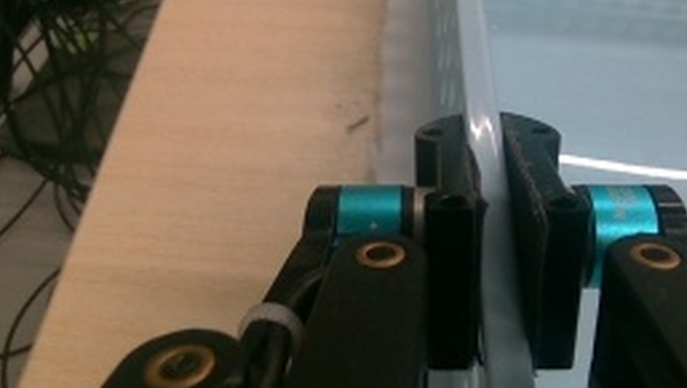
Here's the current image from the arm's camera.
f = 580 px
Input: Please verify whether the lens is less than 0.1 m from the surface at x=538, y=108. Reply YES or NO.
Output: NO
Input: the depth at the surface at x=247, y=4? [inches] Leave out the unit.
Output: 10.2
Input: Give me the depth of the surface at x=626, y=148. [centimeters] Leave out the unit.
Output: 20.9
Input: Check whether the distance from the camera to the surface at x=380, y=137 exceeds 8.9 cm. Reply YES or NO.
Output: YES
